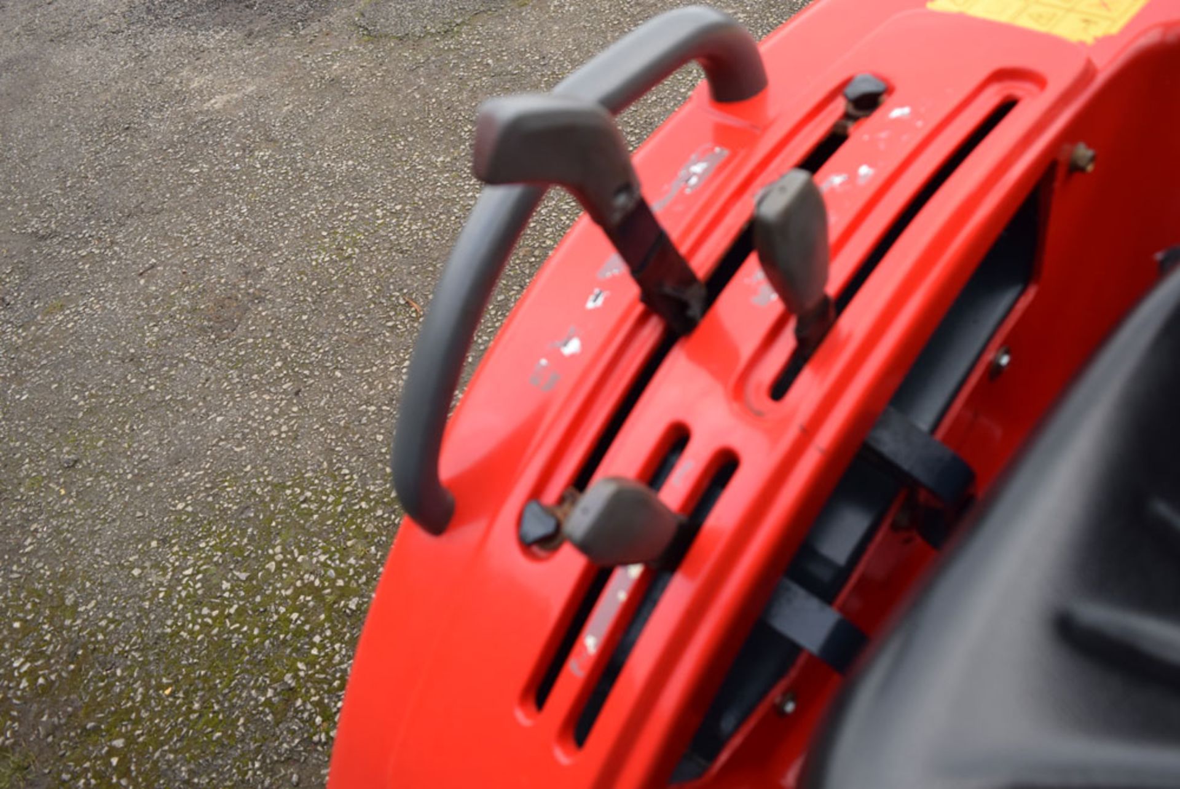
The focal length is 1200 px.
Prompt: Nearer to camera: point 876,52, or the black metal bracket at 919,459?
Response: the black metal bracket at 919,459

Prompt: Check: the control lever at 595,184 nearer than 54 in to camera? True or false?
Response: true

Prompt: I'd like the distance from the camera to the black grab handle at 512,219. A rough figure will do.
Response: around 25 in

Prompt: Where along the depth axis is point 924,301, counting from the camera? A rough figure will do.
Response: around 25 in

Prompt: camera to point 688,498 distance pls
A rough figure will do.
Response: around 24 in

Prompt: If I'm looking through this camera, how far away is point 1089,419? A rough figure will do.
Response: around 23 in

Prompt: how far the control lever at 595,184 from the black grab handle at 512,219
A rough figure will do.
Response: around 3 in

